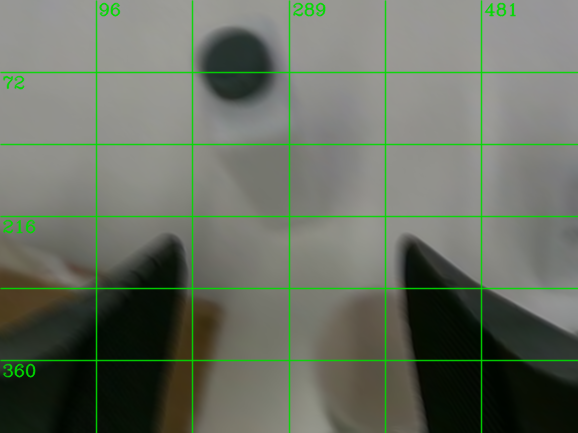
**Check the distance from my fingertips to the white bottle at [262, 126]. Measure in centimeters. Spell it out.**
fourteen centimetres

